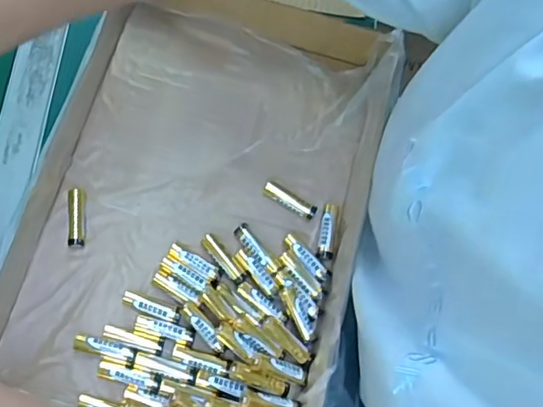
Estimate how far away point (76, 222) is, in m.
0.445
